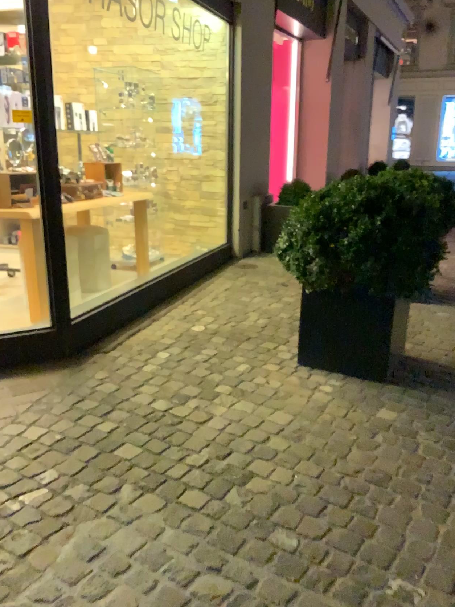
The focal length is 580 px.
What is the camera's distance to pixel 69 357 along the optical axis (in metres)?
3.23

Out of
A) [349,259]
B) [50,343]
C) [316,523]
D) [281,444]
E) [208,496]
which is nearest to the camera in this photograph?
[316,523]

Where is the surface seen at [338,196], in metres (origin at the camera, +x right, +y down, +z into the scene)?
(0.56, -0.54, 2.94)

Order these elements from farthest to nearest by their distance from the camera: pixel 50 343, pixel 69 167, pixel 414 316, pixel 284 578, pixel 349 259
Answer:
pixel 69 167 → pixel 414 316 → pixel 50 343 → pixel 349 259 → pixel 284 578

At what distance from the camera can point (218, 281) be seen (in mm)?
4958

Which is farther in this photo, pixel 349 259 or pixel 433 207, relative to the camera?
pixel 433 207

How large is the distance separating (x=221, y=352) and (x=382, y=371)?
921mm

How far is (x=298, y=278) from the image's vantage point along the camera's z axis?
3.03 meters

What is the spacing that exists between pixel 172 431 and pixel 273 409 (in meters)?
0.50

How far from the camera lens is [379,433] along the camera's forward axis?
2.49 meters

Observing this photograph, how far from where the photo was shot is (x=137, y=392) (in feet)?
9.24

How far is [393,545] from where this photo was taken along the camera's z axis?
1.82 meters

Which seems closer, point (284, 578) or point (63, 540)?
point (284, 578)

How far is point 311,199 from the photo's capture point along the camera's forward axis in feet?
10.00

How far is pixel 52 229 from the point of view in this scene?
3033mm

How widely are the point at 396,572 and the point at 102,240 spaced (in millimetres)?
3593

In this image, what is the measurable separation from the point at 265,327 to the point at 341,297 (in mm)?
933

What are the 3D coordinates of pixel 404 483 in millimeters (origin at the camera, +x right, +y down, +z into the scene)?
(658, 668, 2146)

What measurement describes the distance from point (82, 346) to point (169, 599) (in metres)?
2.00

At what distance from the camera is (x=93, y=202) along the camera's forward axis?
4.35m

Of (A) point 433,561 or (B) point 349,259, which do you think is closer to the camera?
(A) point 433,561

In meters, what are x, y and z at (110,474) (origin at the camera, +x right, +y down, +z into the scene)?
(-0.43, 0.63, 2.14)

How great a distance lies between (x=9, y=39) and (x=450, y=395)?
4058 mm
